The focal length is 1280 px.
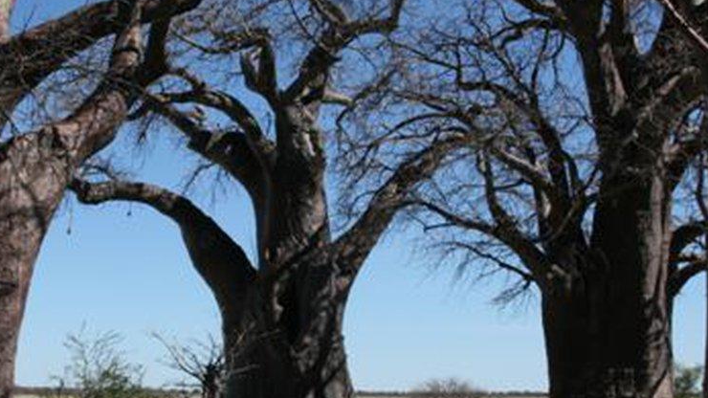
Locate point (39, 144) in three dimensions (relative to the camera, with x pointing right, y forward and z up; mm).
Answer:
(-2954, 11896, 508)

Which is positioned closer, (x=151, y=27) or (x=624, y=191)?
(x=151, y=27)

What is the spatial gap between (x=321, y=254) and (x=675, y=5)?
31.6 feet

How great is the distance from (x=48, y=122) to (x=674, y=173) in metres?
9.20

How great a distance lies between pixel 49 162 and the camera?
11894 millimetres

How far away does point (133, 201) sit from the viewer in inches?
842

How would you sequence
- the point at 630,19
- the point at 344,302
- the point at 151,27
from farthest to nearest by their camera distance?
the point at 344,302 > the point at 630,19 > the point at 151,27

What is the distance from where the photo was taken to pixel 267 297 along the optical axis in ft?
67.6

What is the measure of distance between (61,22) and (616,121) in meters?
7.66

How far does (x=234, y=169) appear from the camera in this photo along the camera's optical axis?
22.4 metres

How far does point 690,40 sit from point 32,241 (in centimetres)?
618

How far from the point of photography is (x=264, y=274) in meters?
20.8

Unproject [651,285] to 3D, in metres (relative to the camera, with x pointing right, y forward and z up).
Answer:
(4.24, 18.64, -1.24)

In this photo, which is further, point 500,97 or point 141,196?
point 141,196

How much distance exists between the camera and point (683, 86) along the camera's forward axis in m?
15.4

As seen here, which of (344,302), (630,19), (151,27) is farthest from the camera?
(344,302)

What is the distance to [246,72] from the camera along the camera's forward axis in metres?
20.5

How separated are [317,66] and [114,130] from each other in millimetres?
7626

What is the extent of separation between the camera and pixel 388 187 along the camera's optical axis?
1899 cm

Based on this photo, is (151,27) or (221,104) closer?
(151,27)

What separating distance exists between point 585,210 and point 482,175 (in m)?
1.60

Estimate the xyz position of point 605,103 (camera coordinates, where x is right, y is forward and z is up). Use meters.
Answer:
(3.31, 17.18, 1.26)

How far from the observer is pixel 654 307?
61.2ft
